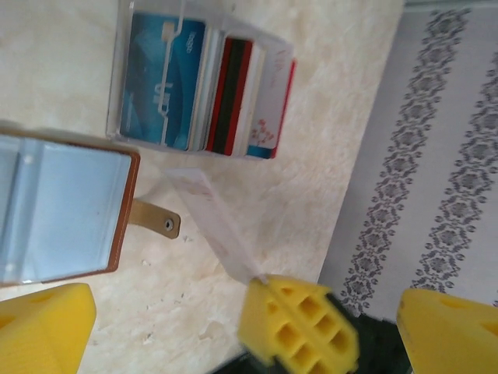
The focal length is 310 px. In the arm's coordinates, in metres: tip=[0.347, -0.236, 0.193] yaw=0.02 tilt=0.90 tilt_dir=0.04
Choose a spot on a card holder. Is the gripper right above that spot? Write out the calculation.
Card holder: pixel (68, 206)
Where the gripper would land: (35, 171)
Gap right in the image ≈ 0.013 m
Gap up in the image ≈ -0.029 m
Image right, in the arm's axes = (cos(yaw), sin(yaw)) = (cos(0.02), sin(0.02)) = (1.000, 0.020)
Image up, in the arm's axes = (-sin(yaw), cos(yaw)) = (-0.020, 1.000)
Move = gap right × image right + gap up × image up = 0.013 × (1.000, 0.020) + (-0.029) × (-0.020, 1.000) = (0.014, -0.029) m
Goal = tip + move = (0.347, -0.236) + (0.014, -0.029) = (0.361, -0.265) m
Length of the move = √(0.014² + (-0.029)²) = 0.032 m
Lined up (within 0.02 m)? 0.032 ≥ 0.02, so no
